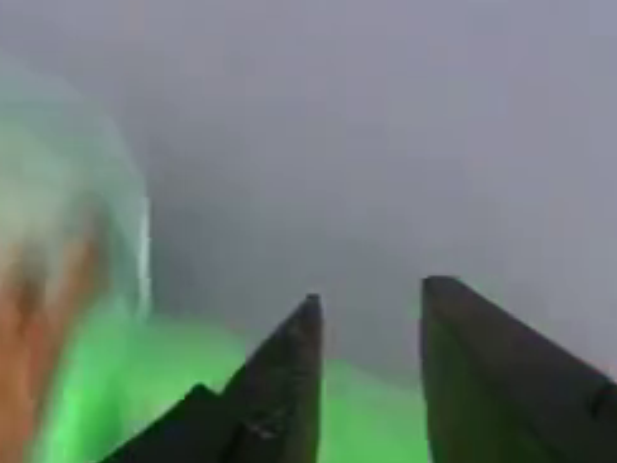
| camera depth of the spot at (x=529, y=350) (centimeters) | 8.4 |
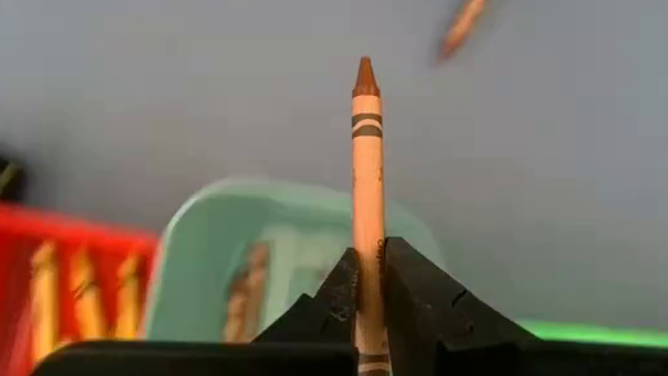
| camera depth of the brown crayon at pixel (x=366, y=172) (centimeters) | 10.2 |
